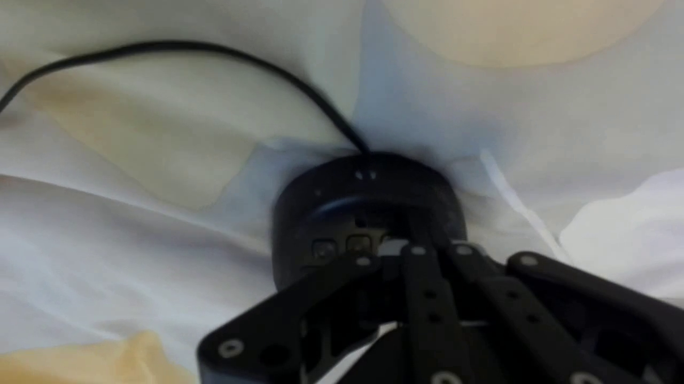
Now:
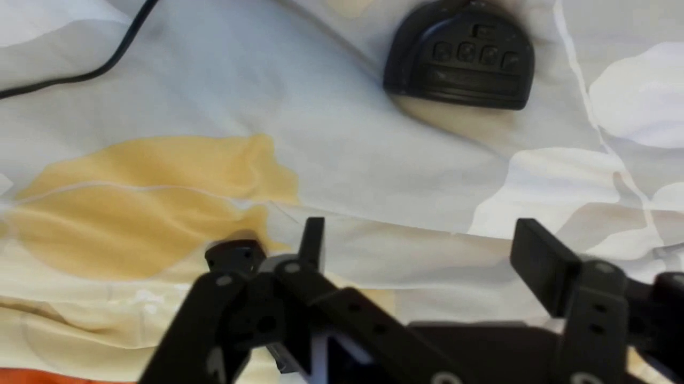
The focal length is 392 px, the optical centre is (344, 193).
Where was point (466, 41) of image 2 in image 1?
[355, 233]
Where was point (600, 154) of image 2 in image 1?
hidden
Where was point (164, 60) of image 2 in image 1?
out of view
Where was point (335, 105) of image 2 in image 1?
[217, 301]
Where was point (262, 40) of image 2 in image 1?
[97, 250]
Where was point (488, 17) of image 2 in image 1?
[380, 198]
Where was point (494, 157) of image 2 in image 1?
hidden
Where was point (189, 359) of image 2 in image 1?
on the gripper
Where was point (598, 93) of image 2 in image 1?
[571, 240]
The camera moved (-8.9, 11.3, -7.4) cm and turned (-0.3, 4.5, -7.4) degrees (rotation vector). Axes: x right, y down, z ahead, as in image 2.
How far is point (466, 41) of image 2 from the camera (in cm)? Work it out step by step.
In image 1: (355, 233)
Lens distortion: small
With the camera's turn undone = (355, 233) rotated by (0.3, -4.5, 7.4) degrees = (319, 230)
Shift in y = 230 - 41 = 189 px
Pixels from centre = 230 - 193 = 37 px
Depth = (focal length * move down - pixels from centre * move ahead) / shift = (392 * 11.3 - 37 * (-7.4)) / 189 = (4429.6 - (-273.8)) / 189 = 4703.4 / 189 = 24.9 cm
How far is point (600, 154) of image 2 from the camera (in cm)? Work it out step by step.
In image 1: hidden, so can't triangulate
Depth: about 31.3 cm
